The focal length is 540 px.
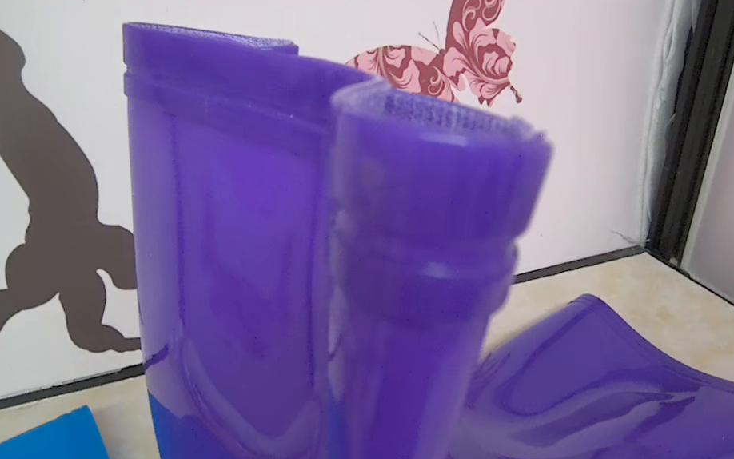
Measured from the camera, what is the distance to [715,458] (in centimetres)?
32.7

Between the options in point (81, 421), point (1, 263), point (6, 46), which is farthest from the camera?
point (1, 263)

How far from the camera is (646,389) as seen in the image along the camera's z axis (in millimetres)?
381

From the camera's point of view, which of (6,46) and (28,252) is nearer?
(6,46)

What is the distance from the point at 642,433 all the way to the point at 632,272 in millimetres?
263

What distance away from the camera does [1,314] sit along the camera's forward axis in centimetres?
45.3

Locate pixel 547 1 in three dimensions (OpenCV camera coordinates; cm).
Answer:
(16.9, -20.1, 51.7)

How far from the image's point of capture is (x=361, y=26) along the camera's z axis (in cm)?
46.7

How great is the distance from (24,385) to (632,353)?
0.521 metres

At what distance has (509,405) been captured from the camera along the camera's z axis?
0.365 meters

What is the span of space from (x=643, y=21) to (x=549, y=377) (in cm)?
37.4

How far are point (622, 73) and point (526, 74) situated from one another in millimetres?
119

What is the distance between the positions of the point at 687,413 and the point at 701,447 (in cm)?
2.9

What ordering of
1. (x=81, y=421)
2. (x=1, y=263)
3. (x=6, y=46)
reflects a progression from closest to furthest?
(x=81, y=421)
(x=6, y=46)
(x=1, y=263)

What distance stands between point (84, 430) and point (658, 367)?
0.406 metres

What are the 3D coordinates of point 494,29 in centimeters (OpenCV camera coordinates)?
(11.8, -17.5, 51.0)

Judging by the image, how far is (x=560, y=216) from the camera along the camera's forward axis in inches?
24.37

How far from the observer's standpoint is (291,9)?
442mm

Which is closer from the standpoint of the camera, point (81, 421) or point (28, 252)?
point (81, 421)

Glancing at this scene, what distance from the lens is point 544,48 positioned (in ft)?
1.759

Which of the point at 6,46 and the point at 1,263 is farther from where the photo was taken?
the point at 1,263

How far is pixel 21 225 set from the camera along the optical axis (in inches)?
17.12

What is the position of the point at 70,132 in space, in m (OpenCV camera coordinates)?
(-0.237, -0.072, 0.421)
